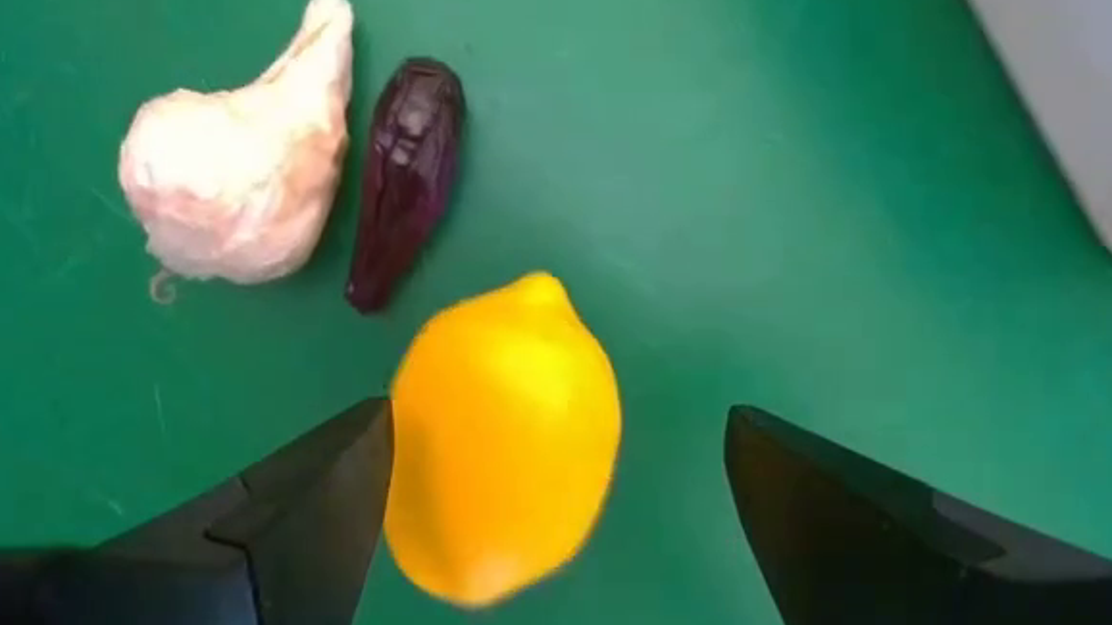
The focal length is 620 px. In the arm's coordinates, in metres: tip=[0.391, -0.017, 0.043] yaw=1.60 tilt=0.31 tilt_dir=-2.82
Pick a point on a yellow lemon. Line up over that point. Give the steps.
Yellow lemon: pixel (505, 441)
Where the gripper would land: (569, 420)
Error right in the picture ≈ -0.012 m
Error up in the picture ≈ -0.004 m
Picture right, in the arm's axes = (cos(yaw), sin(yaw)) = (cos(1.60), sin(1.60)) = (-0.029, 1.000)
Picture up, in the arm's axes = (-sin(yaw), cos(yaw)) = (-1.000, -0.029)
Move = error right * picture right + error up * picture up = -0.012 * (-0.029, 1.000) + (-0.004) * (-1.000, -0.029) = (0.004, -0.012) m
New position = tip + move = (0.391, -0.017) + (0.004, -0.012) = (0.395, -0.029) m
Length of the move = sqrt(0.004^2 + (-0.012)^2) = 0.013 m
Lined up to begin with (within 0.02 m)? 0.013 < 0.02, so yes
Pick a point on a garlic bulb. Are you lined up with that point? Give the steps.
Garlic bulb: pixel (241, 152)
Where the gripper would land: (569, 420)
Error right in the picture ≈ -0.065 m
Error up in the picture ≈ 0.050 m
Picture right, in the arm's axes = (cos(yaw), sin(yaw)) = (cos(1.60), sin(1.60)) = (-0.029, 1.000)
Picture up, in the arm's axes = (-sin(yaw), cos(yaw)) = (-1.000, -0.029)
Move = error right * picture right + error up * picture up = -0.065 * (-0.029, 1.000) + 0.050 * (-1.000, -0.029) = (-0.048, -0.066) m
New position = tip + move = (0.391, -0.017) + (-0.048, -0.066) = (0.343, -0.083) m
Length of the move = sqrt((-0.048)^2 + (-0.066)^2) = 0.082 m
Lined up (within 0.02 m)? 0.082 >= 0.02, so no
